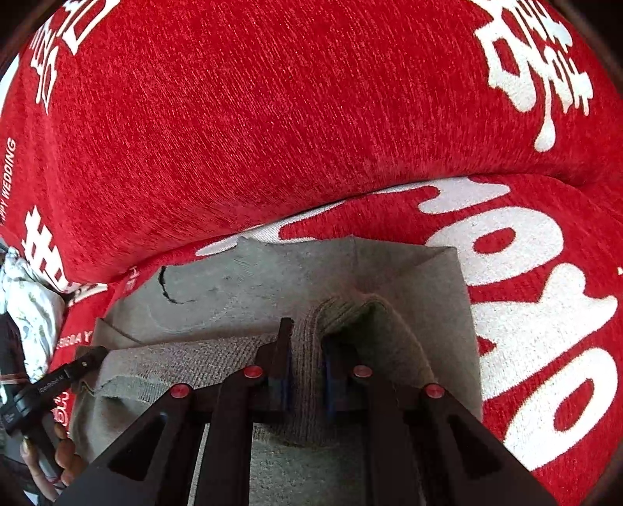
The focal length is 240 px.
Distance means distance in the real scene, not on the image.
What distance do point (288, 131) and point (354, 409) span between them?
0.148m

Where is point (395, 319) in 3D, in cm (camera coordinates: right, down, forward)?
(4.5, 2.7, 11.3)

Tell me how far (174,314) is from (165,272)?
3.06 inches

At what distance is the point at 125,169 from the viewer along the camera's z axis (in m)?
0.150

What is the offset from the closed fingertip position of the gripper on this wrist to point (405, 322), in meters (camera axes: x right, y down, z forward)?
(0.052, -0.006, -0.013)

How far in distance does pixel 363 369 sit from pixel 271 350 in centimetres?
4.1

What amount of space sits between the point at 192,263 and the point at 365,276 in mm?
195

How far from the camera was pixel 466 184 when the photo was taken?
182mm

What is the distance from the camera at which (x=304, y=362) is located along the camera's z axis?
0.093 meters

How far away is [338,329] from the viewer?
0.356 ft

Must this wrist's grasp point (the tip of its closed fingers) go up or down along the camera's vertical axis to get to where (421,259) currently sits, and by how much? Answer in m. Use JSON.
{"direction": "up", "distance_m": 0.041}

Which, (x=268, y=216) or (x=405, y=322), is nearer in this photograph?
(x=405, y=322)

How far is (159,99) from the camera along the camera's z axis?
0.114 metres

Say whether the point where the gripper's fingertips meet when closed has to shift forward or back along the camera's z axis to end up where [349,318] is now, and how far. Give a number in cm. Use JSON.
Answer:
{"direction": "back", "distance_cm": 1.9}

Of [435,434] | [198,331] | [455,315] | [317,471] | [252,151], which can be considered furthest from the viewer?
[198,331]

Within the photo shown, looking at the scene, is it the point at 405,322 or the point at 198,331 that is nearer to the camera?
the point at 405,322

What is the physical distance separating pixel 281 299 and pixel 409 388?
0.366ft

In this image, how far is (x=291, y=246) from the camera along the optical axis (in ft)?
0.626

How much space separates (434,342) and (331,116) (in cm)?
14.0

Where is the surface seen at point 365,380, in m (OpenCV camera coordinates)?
(0.020, 0.039, 0.074)

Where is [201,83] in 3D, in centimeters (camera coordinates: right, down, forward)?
(-6.6, -11.6, 10.8)

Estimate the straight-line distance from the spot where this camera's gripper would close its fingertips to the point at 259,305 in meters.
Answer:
0.056

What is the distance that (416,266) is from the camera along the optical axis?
0.134 metres

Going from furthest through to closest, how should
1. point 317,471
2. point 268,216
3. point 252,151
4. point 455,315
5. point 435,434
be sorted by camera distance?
point 268,216 > point 252,151 > point 455,315 > point 317,471 > point 435,434

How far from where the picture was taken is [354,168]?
0.157m

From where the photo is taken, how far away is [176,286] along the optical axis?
0.775 feet

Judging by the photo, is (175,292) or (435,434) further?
(175,292)
